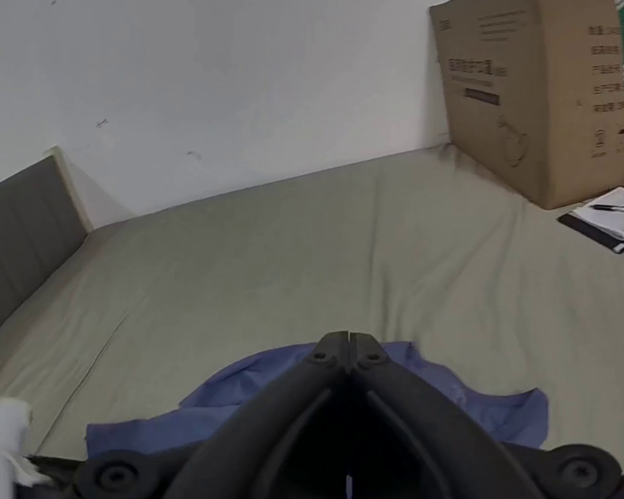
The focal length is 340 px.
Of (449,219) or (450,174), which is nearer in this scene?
(449,219)

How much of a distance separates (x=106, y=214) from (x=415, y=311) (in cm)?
128.5

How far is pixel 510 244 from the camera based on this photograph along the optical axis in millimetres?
543

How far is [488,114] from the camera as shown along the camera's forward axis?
2.466 ft

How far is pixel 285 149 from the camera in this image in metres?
1.13

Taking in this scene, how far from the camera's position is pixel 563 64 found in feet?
1.44

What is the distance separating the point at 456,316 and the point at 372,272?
0.18 metres

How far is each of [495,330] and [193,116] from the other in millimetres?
1093

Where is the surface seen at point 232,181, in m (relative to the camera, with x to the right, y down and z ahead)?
(-0.291, -0.241, 1.185)

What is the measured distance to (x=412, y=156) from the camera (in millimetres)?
1052

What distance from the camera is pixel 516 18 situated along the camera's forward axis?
1.546 feet

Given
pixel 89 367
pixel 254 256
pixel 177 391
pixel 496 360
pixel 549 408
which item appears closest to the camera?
pixel 549 408

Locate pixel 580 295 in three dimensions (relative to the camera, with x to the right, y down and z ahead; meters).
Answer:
(0.393, 0.086, 0.394)

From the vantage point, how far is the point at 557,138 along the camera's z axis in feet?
1.70

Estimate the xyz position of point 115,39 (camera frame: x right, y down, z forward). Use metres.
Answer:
(-0.724, -0.701, 0.907)

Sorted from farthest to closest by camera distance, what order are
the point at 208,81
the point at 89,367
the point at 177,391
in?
the point at 208,81, the point at 89,367, the point at 177,391

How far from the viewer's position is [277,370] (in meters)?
0.44

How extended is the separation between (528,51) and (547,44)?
6.2 cm

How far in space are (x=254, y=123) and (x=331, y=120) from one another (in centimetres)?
26.7

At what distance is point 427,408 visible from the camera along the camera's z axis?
0.07m

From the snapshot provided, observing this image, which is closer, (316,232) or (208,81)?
(316,232)

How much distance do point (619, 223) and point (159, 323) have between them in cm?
89.8

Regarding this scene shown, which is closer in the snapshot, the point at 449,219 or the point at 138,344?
the point at 138,344
